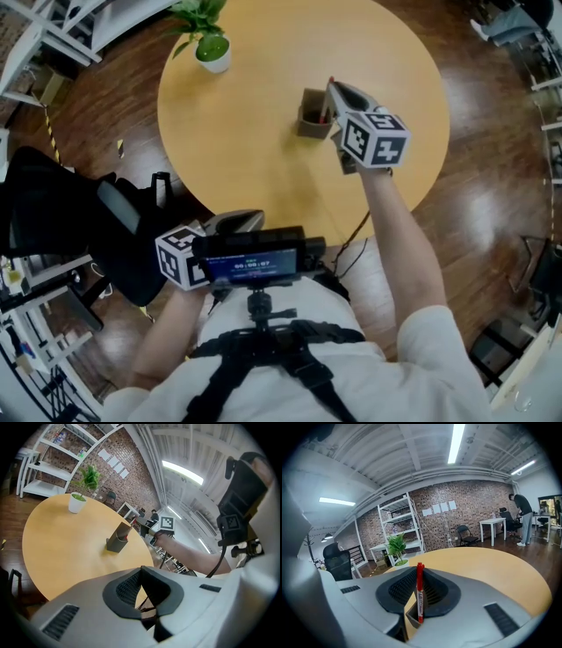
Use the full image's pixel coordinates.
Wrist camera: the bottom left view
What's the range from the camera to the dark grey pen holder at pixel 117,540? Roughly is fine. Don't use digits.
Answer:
Thirty-three centimetres
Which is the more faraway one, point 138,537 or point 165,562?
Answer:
Point 165,562
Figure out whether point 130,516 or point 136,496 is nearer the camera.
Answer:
Point 136,496
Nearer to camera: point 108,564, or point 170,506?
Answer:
Point 108,564
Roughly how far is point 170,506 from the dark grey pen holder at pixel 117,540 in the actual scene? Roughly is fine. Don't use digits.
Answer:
Four hundred seventy-five centimetres
